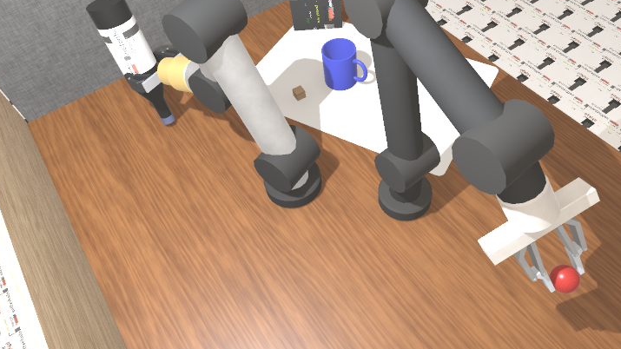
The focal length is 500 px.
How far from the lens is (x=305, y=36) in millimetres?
1366

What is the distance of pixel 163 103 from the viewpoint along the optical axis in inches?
46.03

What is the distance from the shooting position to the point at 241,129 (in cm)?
119.1

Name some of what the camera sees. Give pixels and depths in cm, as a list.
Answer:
- box (315, 4): 131.4 cm
- ball (564, 279): 70.8 cm
- bottle (128, 45): 104.1 cm
- mug (341, 69): 117.5 cm

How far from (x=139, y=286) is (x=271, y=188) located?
1.028 feet

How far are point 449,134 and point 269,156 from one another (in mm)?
426

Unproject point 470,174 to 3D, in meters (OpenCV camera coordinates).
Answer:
(0.199, -0.001, 0.612)

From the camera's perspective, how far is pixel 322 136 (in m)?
1.151

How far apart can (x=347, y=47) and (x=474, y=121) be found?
2.220ft

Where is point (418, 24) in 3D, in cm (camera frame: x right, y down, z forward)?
(14.0, -19.5, 63.6)

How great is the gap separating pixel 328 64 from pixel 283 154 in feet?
1.072

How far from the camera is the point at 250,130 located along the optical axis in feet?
3.044

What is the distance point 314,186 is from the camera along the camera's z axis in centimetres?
103.0

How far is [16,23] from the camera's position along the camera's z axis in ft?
4.140

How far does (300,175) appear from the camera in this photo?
979 millimetres
